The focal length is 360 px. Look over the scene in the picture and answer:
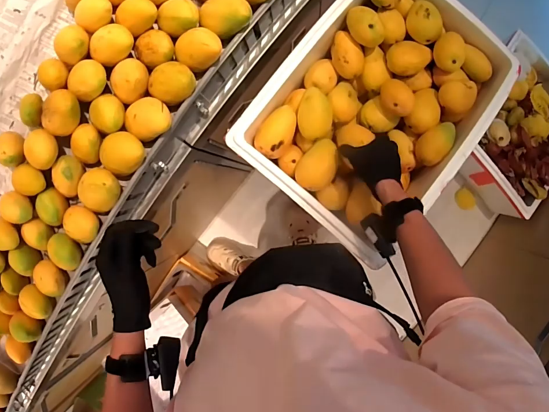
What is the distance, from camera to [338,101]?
2.178 ft

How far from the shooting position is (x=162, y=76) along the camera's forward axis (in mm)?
483

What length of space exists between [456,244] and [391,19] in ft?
3.70

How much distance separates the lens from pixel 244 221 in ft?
5.01

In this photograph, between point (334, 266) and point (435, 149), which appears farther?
point (435, 149)

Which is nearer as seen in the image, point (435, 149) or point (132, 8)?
point (132, 8)

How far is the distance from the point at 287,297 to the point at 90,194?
1.111 feet

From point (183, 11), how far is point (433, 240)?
0.48 meters

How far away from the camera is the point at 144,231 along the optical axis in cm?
42.9

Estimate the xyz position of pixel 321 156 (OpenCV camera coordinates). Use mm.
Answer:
(91, -95, 675)

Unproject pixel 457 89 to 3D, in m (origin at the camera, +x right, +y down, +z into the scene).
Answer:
(0.359, -0.232, 0.606)

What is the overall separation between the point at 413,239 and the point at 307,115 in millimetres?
302

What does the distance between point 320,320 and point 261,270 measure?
0.502ft

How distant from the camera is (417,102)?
62.5 cm

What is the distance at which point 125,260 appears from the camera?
0.40 metres

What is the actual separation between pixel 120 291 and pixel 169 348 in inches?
4.07

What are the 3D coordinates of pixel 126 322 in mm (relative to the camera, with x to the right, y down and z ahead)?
(-184, 145, 404)

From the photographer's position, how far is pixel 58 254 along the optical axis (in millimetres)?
517

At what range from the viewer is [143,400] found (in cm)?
39.4

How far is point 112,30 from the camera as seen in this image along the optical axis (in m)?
0.45

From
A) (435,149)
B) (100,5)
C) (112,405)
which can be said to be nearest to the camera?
(112,405)

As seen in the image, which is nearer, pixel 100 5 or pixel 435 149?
pixel 100 5

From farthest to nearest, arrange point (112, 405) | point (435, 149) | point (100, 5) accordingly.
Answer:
point (435, 149)
point (100, 5)
point (112, 405)
